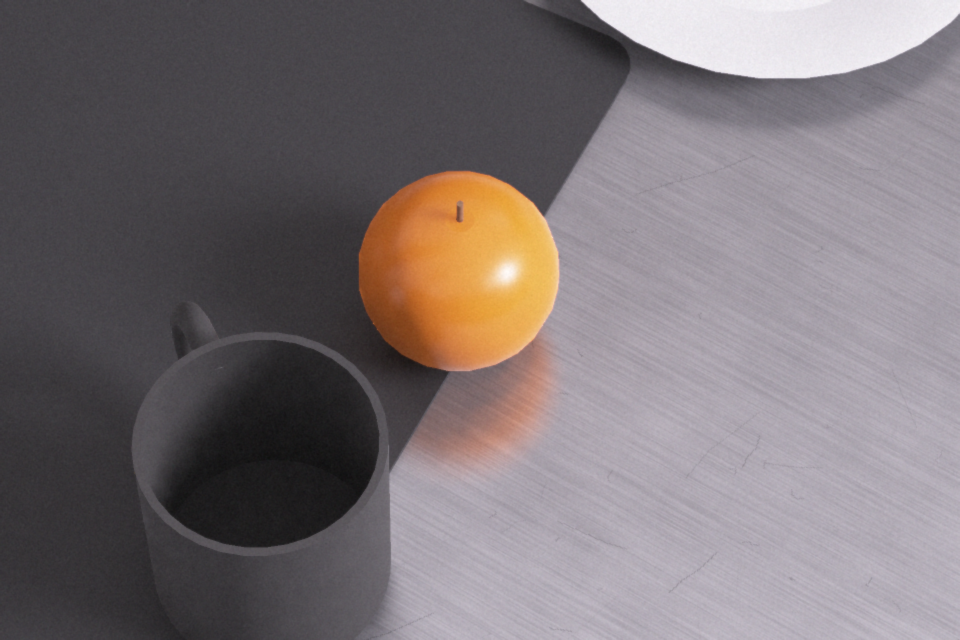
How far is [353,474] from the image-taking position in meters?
0.963

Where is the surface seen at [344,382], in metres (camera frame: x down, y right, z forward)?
(0.021, -0.045, 0.912)

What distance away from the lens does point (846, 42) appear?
1072 mm

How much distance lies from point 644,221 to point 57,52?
243 mm

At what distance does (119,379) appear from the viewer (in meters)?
1.000

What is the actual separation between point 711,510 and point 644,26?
20.7 cm

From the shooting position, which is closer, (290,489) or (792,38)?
(290,489)

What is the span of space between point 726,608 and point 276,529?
16.1cm

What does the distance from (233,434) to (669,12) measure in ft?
0.853

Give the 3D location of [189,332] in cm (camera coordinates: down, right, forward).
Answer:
(0.4, -9.8, 92.3)

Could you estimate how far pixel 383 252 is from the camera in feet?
3.163

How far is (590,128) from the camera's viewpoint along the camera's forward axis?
106.4 centimetres

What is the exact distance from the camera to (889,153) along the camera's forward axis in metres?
1.063

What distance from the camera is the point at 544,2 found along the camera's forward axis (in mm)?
1099

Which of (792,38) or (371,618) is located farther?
(792,38)

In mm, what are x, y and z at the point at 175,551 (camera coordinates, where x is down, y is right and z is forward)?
(75, -99, 885)

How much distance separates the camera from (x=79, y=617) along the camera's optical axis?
94.9 centimetres

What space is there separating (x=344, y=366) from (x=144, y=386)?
4.86 inches

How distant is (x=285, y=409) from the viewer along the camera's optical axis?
94.7cm

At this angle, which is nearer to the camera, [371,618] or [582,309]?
[371,618]

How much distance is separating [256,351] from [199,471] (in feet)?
0.230
